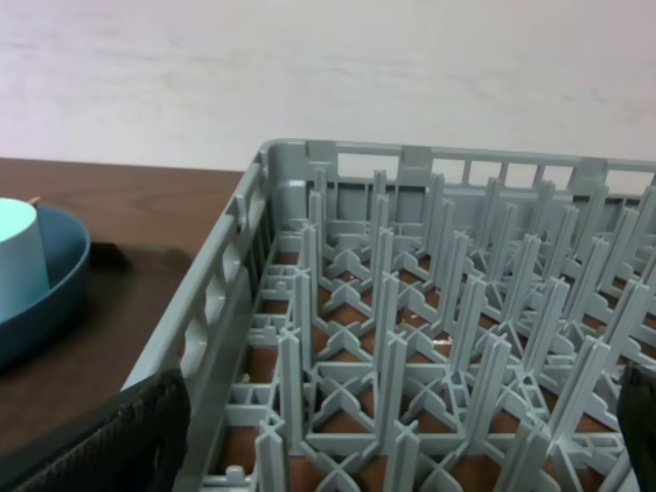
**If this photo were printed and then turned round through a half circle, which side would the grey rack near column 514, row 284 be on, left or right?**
left

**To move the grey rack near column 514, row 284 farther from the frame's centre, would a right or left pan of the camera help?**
left

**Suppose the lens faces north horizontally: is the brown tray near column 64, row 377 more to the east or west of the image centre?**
west

